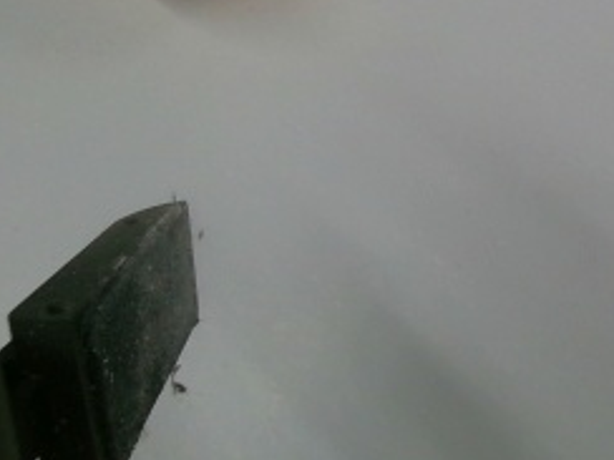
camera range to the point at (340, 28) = 22.3 centimeters
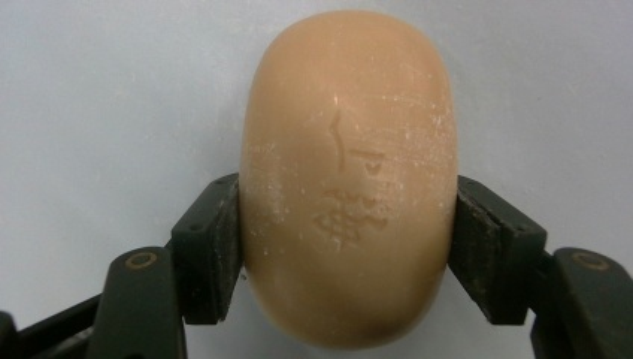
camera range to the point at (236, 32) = 9.9 centimeters
